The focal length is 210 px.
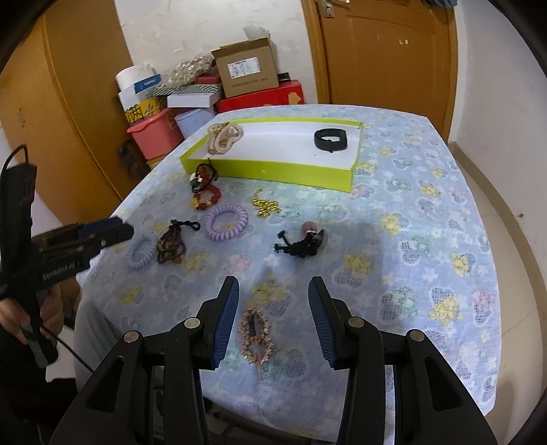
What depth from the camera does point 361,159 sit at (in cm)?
27.7

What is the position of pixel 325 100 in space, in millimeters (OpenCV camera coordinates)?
(281, -675, 928)

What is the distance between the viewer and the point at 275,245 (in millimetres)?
204

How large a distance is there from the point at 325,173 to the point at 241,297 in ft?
0.529

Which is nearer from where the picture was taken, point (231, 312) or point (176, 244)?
point (231, 312)

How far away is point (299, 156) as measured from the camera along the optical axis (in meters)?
0.303

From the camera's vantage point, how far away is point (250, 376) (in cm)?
13.1

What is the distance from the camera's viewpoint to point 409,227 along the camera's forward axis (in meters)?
0.188

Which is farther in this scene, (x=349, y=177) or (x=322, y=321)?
(x=349, y=177)

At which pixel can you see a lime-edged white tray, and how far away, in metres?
(270,170), 0.262 metres

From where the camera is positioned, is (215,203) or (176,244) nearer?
(176,244)

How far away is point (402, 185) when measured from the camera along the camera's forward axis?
228mm

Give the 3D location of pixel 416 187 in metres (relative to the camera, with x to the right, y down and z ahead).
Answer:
(0.187, -0.055, 0.221)

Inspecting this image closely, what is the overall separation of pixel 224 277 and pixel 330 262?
100 millimetres

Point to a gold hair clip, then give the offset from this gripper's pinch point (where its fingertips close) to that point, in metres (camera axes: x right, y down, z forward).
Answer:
(256, 335), offset (-0.013, 0.047, 0.022)

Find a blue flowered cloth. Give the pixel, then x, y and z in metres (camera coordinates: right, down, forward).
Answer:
(410, 222), at (0.148, -0.008, 0.191)

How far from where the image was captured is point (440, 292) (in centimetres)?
13.7

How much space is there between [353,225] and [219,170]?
0.676 ft

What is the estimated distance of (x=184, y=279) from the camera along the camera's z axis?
0.660ft

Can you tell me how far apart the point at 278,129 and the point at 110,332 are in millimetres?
417

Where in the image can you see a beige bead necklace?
[224,137]

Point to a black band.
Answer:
[331,140]
